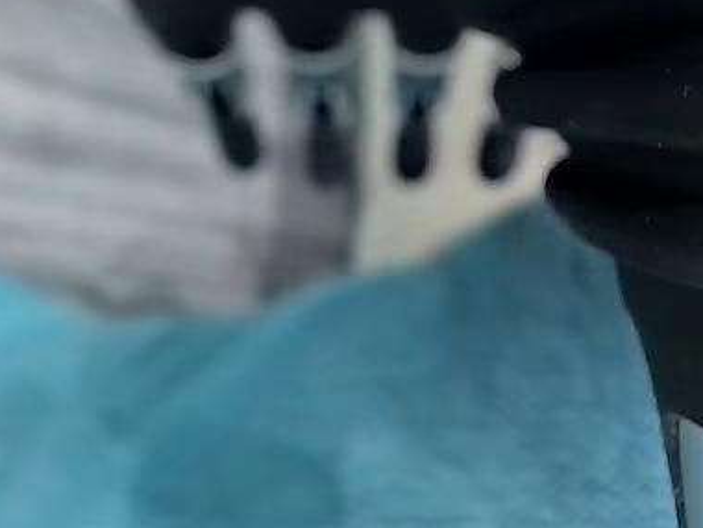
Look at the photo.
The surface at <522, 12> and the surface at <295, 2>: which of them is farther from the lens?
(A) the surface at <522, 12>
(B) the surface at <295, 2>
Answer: B
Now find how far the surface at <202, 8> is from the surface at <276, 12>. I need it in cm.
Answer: 1.2 cm.
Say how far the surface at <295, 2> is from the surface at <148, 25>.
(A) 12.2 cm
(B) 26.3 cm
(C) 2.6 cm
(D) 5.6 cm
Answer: C
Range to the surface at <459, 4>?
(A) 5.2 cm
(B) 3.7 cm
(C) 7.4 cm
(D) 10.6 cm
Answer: C
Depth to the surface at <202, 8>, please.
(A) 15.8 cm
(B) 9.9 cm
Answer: B
